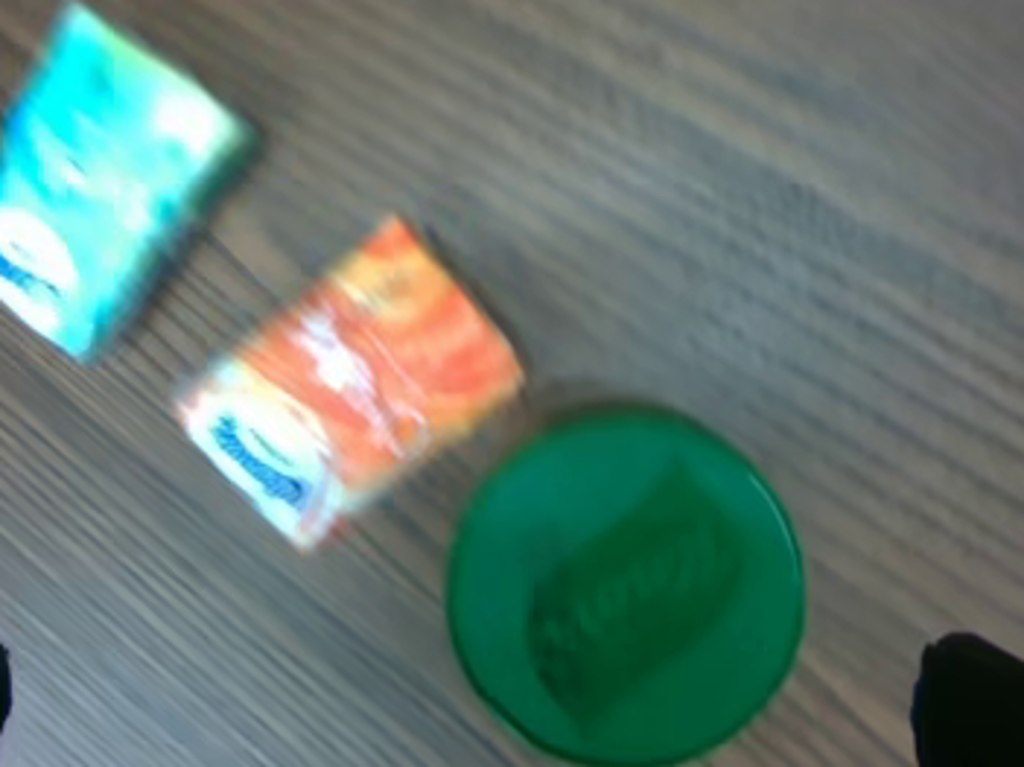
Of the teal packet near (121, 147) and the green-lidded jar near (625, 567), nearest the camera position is the green-lidded jar.
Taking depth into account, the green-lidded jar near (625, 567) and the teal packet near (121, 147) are 15 centimetres apart.
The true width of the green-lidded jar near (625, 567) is 6 centimetres.
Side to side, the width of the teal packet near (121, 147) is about 5 centimetres.
